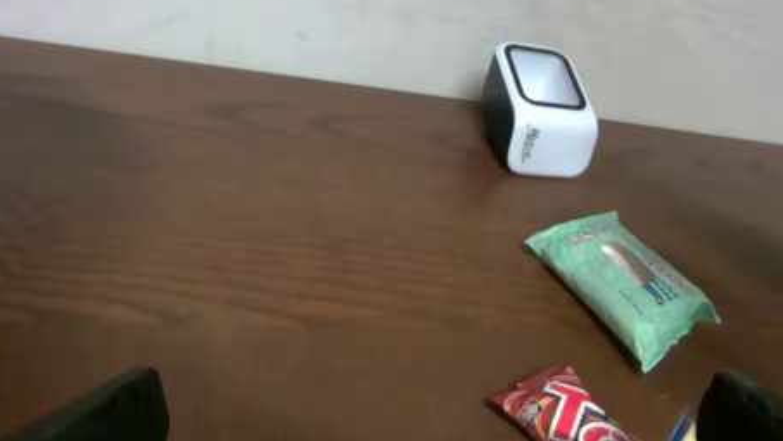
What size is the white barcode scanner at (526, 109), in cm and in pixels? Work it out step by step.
True span ~ 11.3 cm
Endpoints: (482, 106), (594, 114)
Apparent span = sqrt((594 - 482)**2 + (114 - 106)**2) = 112 px
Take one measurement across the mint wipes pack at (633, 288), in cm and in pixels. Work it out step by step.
True span ~ 11.1 cm
Endpoints: (573, 222), (678, 338)
Apparent span = sqrt((678 - 573)**2 + (338 - 222)**2) = 156 px
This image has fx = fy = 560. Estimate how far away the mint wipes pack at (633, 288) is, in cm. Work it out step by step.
Distance = focal length * true span / apparent span = 560 * 11.1 / 156 = 39.8 cm
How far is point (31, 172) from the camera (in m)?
0.366
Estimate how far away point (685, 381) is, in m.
0.348
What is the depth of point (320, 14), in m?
0.560
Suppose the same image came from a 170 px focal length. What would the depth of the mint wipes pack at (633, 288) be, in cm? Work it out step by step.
Distance = focal length * true span / apparent span = 170 * 11.1 / 156 = 12.1 cm
